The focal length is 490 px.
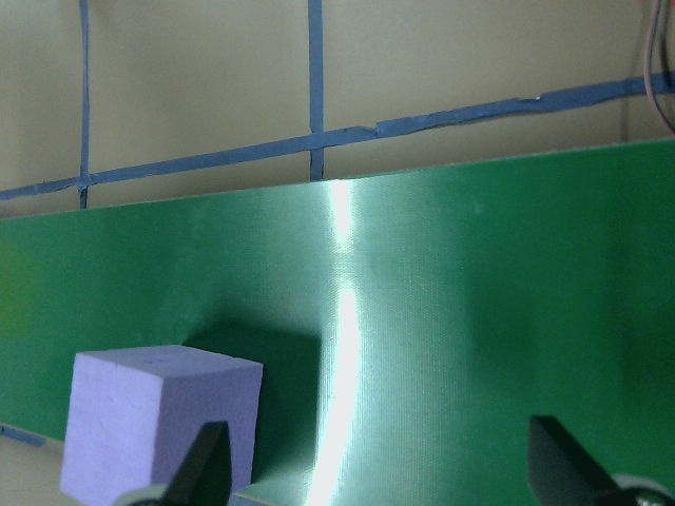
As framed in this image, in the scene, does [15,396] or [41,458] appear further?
[41,458]

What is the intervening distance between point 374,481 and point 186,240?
15.5 cm

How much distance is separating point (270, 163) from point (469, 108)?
0.445 feet

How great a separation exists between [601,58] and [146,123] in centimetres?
32.5

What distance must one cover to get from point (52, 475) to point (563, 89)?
0.519m

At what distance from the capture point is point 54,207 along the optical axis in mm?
455

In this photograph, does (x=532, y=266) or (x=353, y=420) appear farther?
(x=353, y=420)

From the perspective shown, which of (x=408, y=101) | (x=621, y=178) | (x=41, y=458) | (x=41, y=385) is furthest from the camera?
(x=41, y=458)

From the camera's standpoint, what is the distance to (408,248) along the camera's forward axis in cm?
20.3

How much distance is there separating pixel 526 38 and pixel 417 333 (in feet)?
0.529

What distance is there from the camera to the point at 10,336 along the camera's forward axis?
13.93 inches

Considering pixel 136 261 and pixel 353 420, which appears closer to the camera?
pixel 353 420

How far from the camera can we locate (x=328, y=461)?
0.714 feet

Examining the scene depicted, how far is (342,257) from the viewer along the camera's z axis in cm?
21.8

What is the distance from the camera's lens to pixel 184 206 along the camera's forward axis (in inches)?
10.51

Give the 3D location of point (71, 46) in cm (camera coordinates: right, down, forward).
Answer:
(-24.9, -18.9, 44.7)

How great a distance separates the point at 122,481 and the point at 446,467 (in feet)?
0.427

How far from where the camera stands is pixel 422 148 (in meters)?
0.273

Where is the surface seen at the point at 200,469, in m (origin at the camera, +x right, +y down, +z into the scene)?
(-0.034, 0.053, 0.118)

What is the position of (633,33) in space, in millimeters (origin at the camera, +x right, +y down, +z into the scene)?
(133, -100, 222)

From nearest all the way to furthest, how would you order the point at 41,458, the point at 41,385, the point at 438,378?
the point at 438,378 < the point at 41,385 < the point at 41,458

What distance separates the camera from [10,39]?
0.503m

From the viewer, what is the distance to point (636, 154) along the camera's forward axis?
163mm
